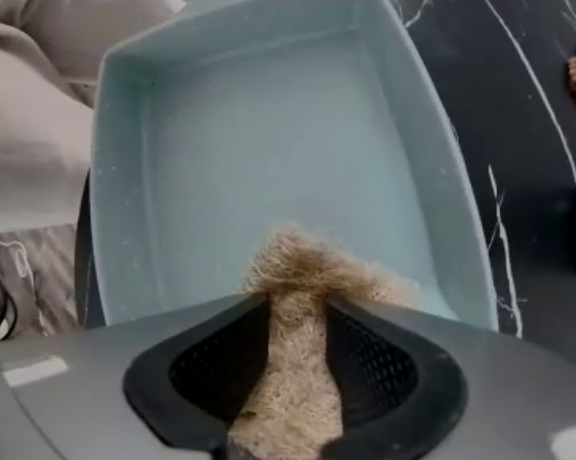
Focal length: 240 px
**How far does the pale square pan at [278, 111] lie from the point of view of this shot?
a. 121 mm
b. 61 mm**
a

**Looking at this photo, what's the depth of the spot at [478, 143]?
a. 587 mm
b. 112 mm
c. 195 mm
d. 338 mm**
b

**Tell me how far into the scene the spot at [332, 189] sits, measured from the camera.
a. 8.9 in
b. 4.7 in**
b

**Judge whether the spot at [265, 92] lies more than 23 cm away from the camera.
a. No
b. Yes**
a

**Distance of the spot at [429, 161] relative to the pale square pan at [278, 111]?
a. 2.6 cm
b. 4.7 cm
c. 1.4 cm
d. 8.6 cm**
d

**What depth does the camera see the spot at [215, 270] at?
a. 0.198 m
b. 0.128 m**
b

